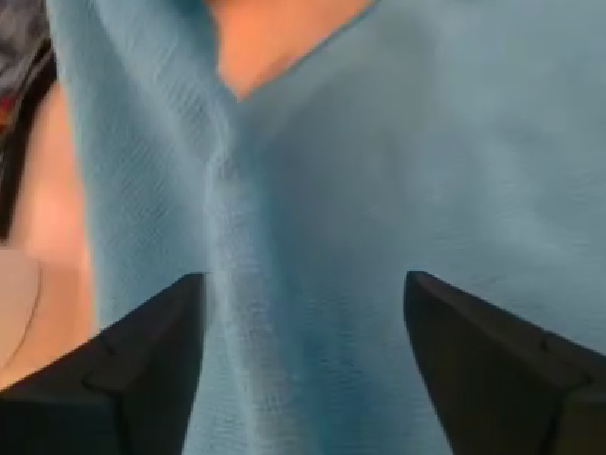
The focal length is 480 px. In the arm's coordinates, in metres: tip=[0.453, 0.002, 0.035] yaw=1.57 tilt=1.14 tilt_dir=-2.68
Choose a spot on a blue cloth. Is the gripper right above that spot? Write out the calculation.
Blue cloth: pixel (487, 145)
Going straight down, the gripper lands at: (399, 339)
Error right in the picture: about 0.039 m
Error up in the picture: about 0.046 m
Picture right, in the arm's axes = (cos(yaw), sin(yaw)) = (cos(1.57), sin(1.57)) = (0.001, 1.000)
Picture up, in the arm's axes = (-sin(yaw), cos(yaw)) = (-1.000, 0.001)
Move = error right * picture right + error up * picture up = 0.039 * (0.001, 1.000) + 0.046 * (-1.000, 0.001) = (-0.046, 0.039) m
Target = tip + move = (0.453, 0.002) + (-0.046, 0.039) = (0.407, 0.041) m
Distance to move = sqrt((-0.046)^2 + 0.039^2) = 0.060 m
Lined up (within 0.02 m)? 0.060 >= 0.02, so no
